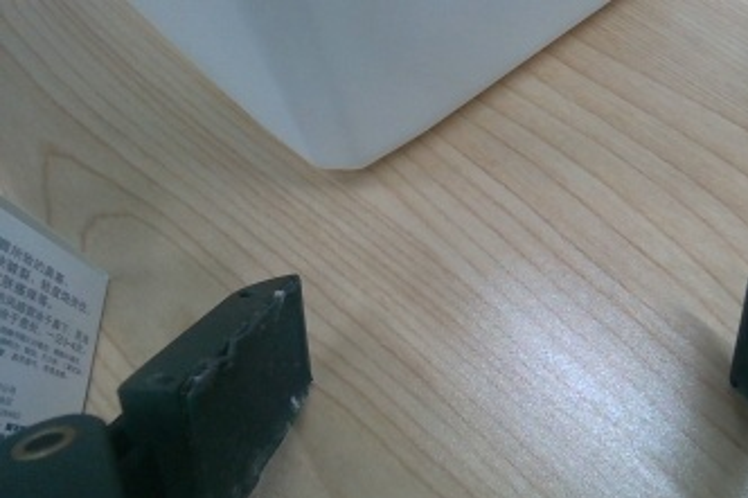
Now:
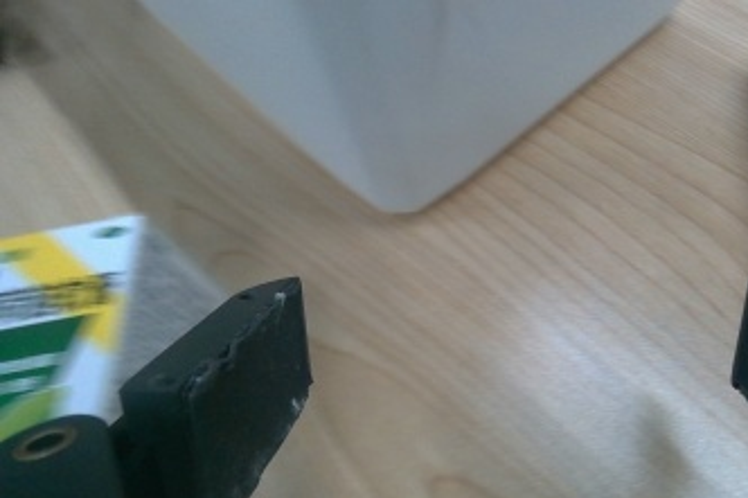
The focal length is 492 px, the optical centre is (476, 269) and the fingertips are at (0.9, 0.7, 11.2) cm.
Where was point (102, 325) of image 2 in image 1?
out of view
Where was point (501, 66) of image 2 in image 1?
out of view
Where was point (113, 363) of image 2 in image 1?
out of view
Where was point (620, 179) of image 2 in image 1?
[622, 139]
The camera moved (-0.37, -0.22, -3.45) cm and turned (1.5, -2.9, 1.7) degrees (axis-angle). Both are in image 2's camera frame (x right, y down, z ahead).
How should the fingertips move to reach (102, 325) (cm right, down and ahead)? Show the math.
In image 1: out of view, so can't triangulate
Depth ~ 9.6 cm
Right of the camera = (x - centre x) * depth / focal length = (102 - 476) * 9.6 / 492 = -7.3 cm
Down from the camera = (y - centre y) * depth / focal length = (325 - 269) * 9.6 / 492 = 1.1 cm
Offset = (right, down, depth) - fingertips = (-7.3, 1.1, 9.6) - (0.9, 0.7, 11.2) = (-8.2, 0.4, -1.6) cm
Between the fingers? no
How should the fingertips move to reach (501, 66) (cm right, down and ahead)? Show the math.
In image 1: out of view, so can't triangulate
Depth ~ 13.3 cm
Right of the camera = (x - centre x) * depth / focal length = (501 - 476) * 13.3 / 492 = 0.7 cm
Down from the camera = (y - centre y) * depth / focal length = (66 - 269) * 13.3 / 492 = -5.5 cm
Offset = (right, down, depth) - fingertips = (0.7, -5.5, 13.3) - (0.9, 0.7, 11.2) = (-0.2, -6.2, 2.1) cm
Between the fingers? no
